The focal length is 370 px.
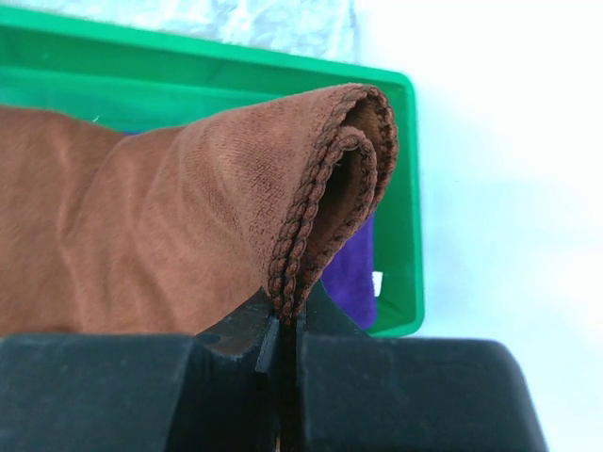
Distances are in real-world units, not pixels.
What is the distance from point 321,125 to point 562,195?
0.236 m

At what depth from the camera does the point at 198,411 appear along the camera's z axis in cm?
3.7

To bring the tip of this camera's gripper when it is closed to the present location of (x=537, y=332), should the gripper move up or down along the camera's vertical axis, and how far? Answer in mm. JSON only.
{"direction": "down", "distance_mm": 62}

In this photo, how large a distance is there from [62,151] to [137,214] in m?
0.060

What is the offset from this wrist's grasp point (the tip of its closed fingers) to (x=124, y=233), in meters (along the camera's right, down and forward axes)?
(-0.095, -0.013, 0.052)

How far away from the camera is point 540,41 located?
26.0 cm

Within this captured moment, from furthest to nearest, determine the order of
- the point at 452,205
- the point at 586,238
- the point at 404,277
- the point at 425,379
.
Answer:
the point at 404,277 → the point at 452,205 → the point at 586,238 → the point at 425,379

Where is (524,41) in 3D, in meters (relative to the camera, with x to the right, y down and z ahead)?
(0.159, -0.134, 0.270)

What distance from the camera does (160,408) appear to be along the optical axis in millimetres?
30

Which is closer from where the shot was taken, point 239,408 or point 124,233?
point 239,408

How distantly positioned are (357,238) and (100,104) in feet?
0.758

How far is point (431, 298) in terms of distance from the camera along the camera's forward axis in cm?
35.6

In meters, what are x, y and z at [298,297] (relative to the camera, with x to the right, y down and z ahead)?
(-0.003, 0.020, 0.102)

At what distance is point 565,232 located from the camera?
0.252m

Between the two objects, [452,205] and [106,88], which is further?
[452,205]

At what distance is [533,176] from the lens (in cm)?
26.9

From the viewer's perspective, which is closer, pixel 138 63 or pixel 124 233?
pixel 124 233

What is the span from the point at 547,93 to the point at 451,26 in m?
0.113

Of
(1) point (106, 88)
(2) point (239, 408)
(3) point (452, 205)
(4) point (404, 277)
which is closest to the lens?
(2) point (239, 408)

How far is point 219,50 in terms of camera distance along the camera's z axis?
0.255m

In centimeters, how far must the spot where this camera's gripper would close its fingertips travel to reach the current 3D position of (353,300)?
19.1

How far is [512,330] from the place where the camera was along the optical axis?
288mm

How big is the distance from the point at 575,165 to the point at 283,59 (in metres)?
0.219

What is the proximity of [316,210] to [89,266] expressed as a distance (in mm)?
168

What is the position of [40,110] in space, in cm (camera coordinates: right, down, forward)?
(-15.2, -6.4, 20.7)

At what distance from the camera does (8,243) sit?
7.56 inches

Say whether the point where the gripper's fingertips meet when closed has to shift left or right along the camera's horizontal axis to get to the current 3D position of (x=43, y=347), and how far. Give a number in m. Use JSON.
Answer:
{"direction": "left", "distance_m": 0.019}
